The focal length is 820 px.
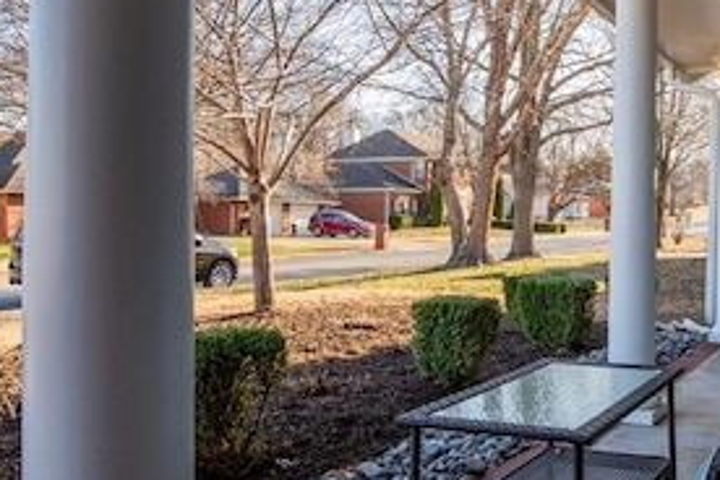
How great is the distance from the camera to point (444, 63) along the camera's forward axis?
38.8 ft

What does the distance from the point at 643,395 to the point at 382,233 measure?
2312cm

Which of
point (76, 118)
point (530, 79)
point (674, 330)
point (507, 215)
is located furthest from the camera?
point (507, 215)

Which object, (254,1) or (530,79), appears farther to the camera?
(530,79)

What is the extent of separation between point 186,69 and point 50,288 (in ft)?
1.50

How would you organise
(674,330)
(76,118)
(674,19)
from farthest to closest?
(674,330)
(674,19)
(76,118)

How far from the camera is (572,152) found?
2182cm

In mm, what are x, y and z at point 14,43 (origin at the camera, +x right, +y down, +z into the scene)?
(-2922, -1743, 8108)

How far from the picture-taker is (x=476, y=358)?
17.1 ft

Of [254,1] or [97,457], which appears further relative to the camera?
[254,1]

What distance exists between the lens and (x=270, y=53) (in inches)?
314

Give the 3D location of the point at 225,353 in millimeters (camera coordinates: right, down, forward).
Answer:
(-529, 479, 3694)

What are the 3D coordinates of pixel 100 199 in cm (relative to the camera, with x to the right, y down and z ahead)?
(-42, -7, 152)

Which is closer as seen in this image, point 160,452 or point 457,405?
point 160,452

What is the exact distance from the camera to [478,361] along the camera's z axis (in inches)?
208

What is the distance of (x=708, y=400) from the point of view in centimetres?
468

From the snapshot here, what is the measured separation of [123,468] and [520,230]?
17.1 meters

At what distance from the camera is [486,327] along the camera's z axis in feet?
17.4

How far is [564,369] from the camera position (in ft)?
11.2

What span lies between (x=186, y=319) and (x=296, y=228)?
3715 centimetres

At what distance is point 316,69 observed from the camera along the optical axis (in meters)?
8.36

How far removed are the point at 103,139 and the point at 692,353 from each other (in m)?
5.85

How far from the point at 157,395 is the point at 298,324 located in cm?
649
